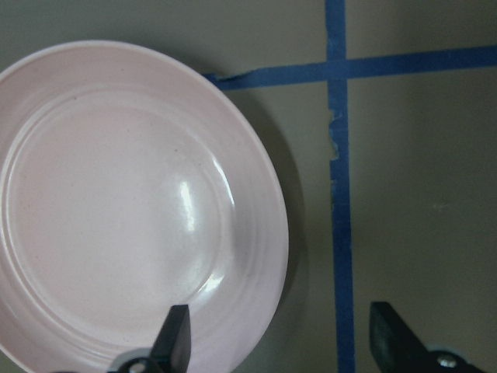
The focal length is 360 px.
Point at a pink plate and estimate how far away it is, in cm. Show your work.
Pixel: (144, 206)
Endpoints: (144, 48), (144, 346)
Size in pixels = 346 - 48 = 298 px
Actual size ~ 17.1 cm
Distance from the camera = focal length * actual size / size in pixels = 360 * 17.1 / 298 = 20.7 cm
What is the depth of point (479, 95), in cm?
17.8
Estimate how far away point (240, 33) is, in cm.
19.2
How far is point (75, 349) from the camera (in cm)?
22.5
